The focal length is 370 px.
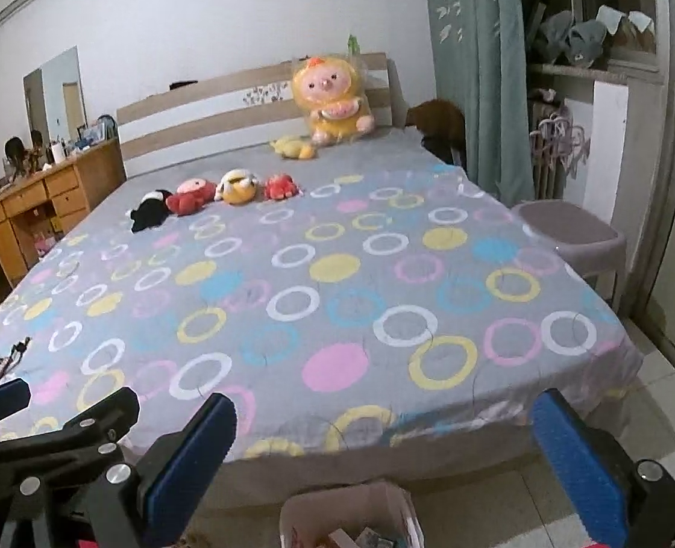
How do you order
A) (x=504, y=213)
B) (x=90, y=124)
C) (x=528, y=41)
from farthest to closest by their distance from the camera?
1. (x=90, y=124)
2. (x=528, y=41)
3. (x=504, y=213)

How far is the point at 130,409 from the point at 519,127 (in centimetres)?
142.0

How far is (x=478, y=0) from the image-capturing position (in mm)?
1090

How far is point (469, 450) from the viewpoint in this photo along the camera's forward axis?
0.497 metres

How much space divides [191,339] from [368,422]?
0.375 m

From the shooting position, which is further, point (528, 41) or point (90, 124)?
point (90, 124)

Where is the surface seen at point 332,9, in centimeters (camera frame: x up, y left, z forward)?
(161.0, 9.2, 185.1)

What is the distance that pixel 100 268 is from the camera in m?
1.043

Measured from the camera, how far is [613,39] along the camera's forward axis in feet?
2.928

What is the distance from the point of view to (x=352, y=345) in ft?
1.908

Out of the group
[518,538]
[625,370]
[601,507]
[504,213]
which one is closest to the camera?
[601,507]

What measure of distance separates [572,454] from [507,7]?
1.468 m

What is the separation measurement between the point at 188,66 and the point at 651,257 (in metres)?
2.645

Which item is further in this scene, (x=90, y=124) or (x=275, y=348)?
(x=90, y=124)

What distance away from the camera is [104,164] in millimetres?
2026

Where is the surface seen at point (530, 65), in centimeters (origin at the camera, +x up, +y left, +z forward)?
(83.8, -71.7, 114.4)

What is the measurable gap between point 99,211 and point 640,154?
237.6cm

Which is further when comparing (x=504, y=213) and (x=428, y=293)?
(x=504, y=213)

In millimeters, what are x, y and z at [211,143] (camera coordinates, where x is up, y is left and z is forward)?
(823, 813, 2165)

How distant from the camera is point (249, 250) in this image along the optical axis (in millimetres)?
947

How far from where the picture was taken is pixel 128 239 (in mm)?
1215

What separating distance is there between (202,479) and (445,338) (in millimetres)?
512

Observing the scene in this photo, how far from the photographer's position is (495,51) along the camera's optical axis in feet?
3.765
